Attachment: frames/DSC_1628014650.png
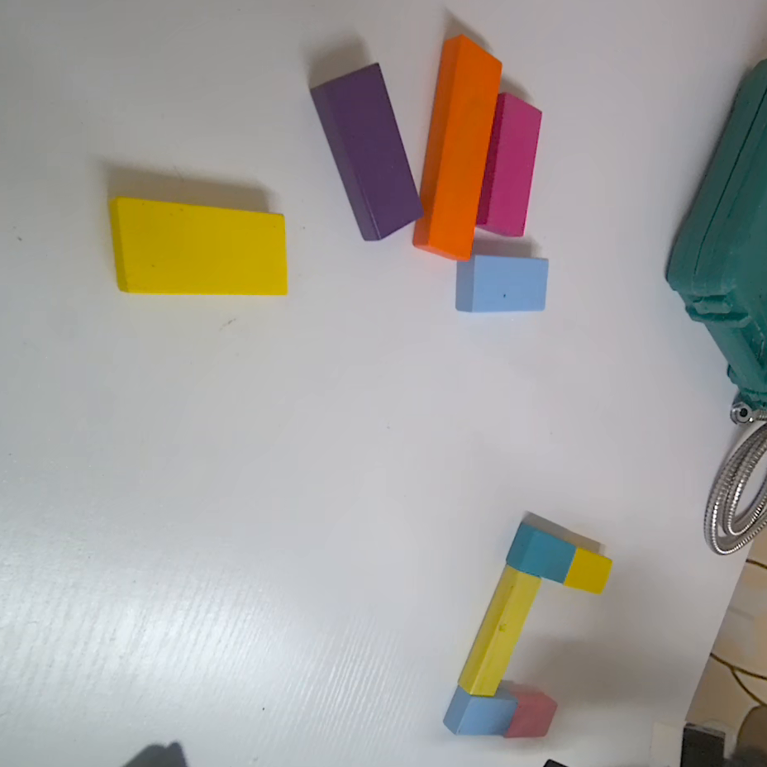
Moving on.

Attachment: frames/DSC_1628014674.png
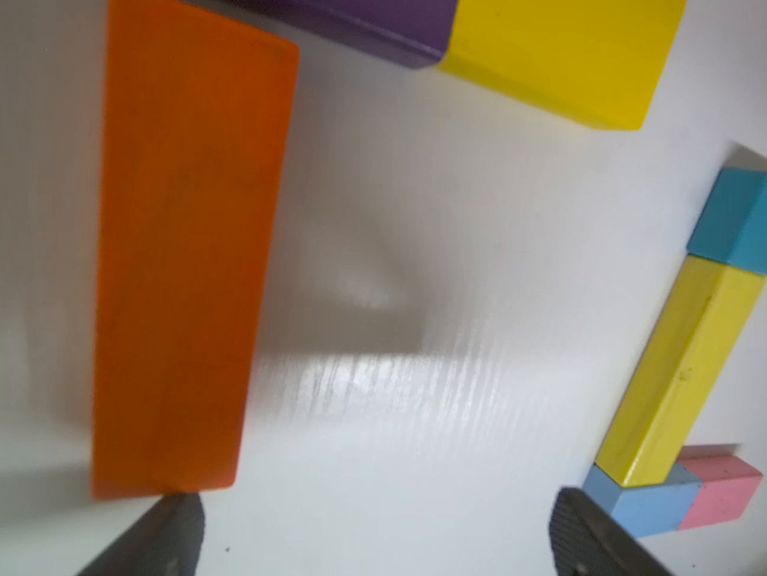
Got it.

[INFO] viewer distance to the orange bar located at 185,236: 7.3 cm
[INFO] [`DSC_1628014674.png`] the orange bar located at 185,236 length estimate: 8.9 cm
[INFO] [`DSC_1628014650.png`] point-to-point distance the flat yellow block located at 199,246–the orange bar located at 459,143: 13.4 cm
